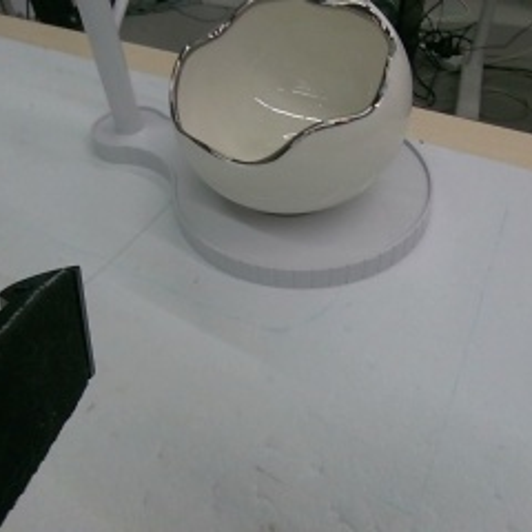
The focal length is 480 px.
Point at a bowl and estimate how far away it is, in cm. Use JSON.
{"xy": [291, 105], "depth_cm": 31.5}
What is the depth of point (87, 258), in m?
0.289
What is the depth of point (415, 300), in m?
0.260
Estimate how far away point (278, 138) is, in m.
0.322
